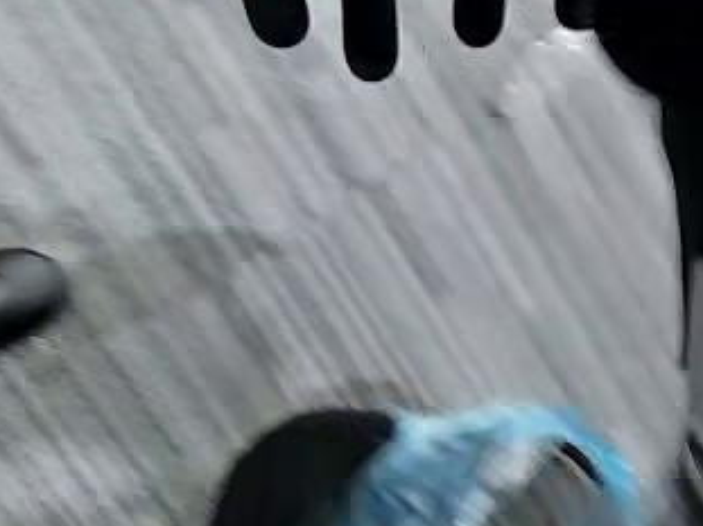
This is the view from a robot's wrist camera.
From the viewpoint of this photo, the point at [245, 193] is 59 cm away.
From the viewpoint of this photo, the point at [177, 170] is 57 cm away.
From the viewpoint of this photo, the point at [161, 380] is 56 cm away.
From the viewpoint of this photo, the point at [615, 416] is 71 cm away.
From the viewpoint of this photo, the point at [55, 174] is 54 cm away.
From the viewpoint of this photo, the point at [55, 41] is 54 cm away.
